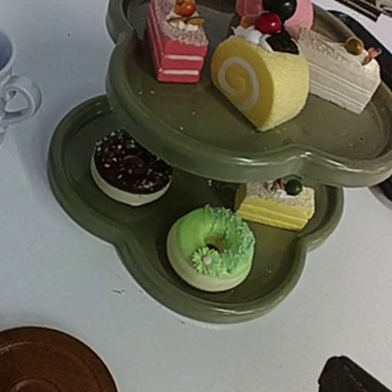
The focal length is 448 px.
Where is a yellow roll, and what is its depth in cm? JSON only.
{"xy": [261, 81], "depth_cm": 24.6}
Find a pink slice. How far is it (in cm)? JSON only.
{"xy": [176, 37], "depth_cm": 25.9}
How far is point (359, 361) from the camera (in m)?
0.314
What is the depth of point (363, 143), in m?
0.271
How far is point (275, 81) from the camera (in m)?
0.240
